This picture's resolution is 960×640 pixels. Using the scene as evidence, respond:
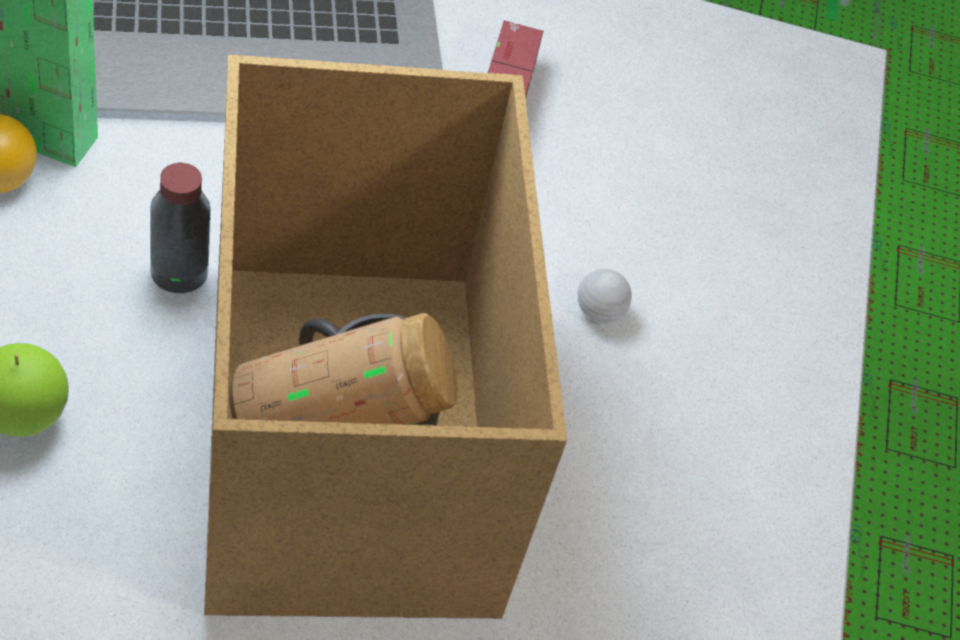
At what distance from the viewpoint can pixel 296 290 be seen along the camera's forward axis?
121.5cm

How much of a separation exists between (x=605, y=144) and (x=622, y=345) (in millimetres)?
220

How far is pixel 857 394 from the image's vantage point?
4.084ft

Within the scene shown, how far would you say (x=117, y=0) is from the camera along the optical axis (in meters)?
1.367

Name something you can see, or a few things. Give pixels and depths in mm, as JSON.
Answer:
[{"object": "bottle", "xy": [180, 230], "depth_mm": 1142}]

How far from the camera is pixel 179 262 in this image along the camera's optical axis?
3.839 feet

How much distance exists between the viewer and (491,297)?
1.126 m

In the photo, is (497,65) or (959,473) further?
(959,473)

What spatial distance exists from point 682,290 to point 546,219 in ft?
0.416

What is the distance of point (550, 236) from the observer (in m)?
1.296

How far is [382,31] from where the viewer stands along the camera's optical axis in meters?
1.397

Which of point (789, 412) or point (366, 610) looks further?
point (789, 412)

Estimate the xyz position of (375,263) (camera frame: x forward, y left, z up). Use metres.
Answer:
(1.222, 0.081, 0.044)

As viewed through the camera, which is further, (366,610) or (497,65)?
(497,65)

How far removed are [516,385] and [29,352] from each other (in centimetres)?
33.5

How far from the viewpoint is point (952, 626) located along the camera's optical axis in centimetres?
204.5

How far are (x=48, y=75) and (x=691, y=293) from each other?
0.531 metres

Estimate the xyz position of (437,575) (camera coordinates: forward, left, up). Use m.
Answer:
(1.018, 0.027, -0.165)
